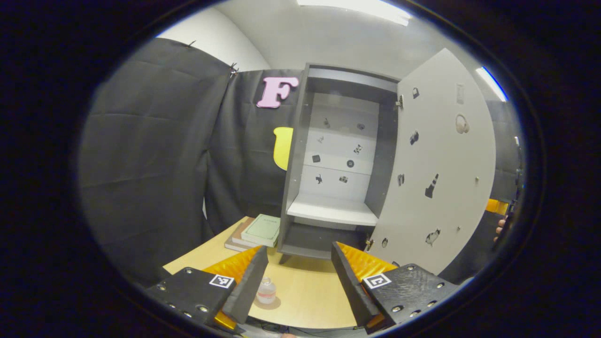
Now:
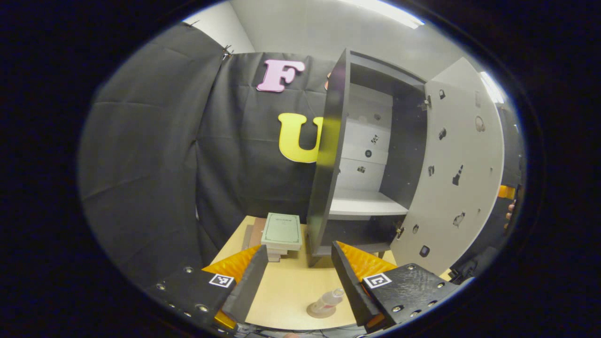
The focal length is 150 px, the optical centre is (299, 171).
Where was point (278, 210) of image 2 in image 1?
[271, 213]
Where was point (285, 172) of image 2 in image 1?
[278, 180]
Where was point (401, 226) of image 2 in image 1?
[370, 238]
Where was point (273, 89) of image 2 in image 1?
[270, 106]
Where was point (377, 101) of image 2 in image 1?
[360, 110]
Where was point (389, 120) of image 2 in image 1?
[374, 129]
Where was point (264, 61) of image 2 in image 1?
[263, 79]
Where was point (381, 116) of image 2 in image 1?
[366, 125]
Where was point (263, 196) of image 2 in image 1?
[260, 200]
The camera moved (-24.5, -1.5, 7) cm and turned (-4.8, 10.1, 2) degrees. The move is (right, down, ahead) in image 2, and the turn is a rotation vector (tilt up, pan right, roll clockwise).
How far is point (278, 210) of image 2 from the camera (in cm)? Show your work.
Same point in image 1: (271, 213)
Lens distortion: too large to triangulate
Depth by eye ≈ 102.1 cm
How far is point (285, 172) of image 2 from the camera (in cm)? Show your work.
Same point in image 1: (278, 180)
Lens distortion: small
Corrected for the turn = (278, 180) rotated by (4.8, -10.1, -2) degrees = (250, 169)
Shift in x = 250 - 285 = -35 px
Pixels from centre = 250 - 299 = -49 px
Depth = (focal length × move right - pixels from centre × move ahead) / shift = (150 × (-24.5) - (-49) × 7) / (-35) = (-3675 - (-343)) / (-35) = -3332 / (-35) = 95.2 cm
